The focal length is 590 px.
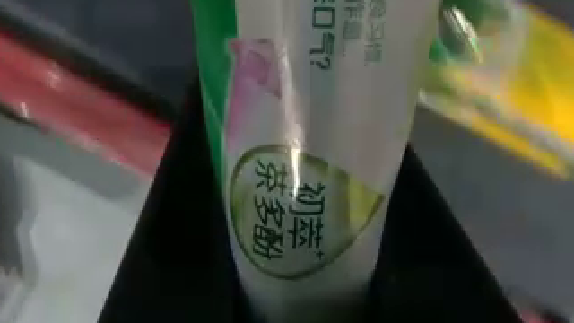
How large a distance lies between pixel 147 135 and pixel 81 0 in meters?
0.055

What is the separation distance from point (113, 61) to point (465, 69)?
0.120 m

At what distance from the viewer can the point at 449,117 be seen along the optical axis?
9.00 inches

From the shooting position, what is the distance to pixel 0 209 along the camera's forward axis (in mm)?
987

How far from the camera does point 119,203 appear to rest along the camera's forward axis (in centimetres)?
104.4

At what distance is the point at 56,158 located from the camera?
100.6 cm

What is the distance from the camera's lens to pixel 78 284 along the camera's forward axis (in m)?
1.038

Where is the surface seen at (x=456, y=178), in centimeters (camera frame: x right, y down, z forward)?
(6.4, 0.6, 23.2)

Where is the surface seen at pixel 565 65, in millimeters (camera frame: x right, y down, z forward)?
(90, -31, 195)

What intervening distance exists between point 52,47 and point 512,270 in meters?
0.193

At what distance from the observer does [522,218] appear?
0.239 metres

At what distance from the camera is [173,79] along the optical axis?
212mm

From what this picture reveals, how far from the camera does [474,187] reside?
0.234 m

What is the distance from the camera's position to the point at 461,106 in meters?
0.213

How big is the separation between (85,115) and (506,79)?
148 mm

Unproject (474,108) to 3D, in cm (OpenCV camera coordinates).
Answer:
(6.5, -1.9, 21.1)

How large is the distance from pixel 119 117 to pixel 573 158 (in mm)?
162

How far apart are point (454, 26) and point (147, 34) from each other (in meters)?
0.106
